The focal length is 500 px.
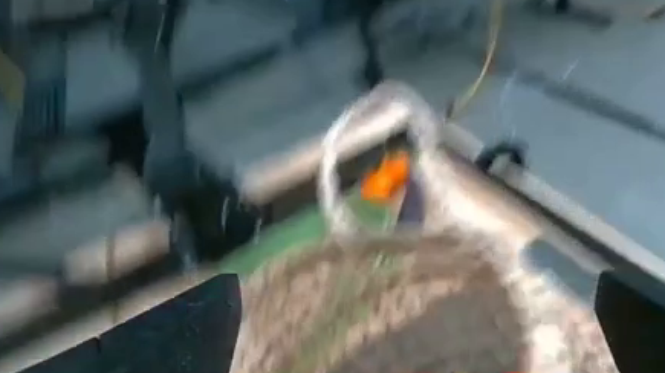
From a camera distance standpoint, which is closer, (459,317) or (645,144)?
(459,317)

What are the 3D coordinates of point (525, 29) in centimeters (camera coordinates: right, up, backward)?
(117.0, 94.9, -293.9)

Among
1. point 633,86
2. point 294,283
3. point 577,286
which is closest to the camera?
point 294,283

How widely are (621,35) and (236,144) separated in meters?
2.189

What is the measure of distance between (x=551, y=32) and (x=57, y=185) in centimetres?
274.3

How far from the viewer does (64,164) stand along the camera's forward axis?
38.99 inches

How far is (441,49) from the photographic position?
119.66 inches

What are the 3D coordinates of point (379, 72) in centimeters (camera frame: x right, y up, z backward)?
(28.0, 65.3, -286.9)

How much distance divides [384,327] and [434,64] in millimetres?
2648

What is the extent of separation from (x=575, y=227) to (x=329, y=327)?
1.067 ft

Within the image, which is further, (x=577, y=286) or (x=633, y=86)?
(x=633, y=86)

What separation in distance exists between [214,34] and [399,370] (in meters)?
0.929

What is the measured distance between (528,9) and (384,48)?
966 millimetres

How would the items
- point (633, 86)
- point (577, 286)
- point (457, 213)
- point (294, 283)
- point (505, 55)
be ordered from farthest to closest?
point (505, 55), point (633, 86), point (457, 213), point (577, 286), point (294, 283)

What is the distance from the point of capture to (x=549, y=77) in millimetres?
2448

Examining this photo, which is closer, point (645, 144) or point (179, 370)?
point (179, 370)

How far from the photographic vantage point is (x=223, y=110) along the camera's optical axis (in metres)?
3.176

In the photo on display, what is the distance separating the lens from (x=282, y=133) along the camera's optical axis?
276.2cm

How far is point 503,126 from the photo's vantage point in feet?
7.368

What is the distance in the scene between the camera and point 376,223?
67.1 centimetres

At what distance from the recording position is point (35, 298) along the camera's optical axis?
0.757 meters

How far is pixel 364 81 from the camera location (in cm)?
299.9

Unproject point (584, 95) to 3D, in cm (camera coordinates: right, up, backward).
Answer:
(118.9, 42.9, -224.6)
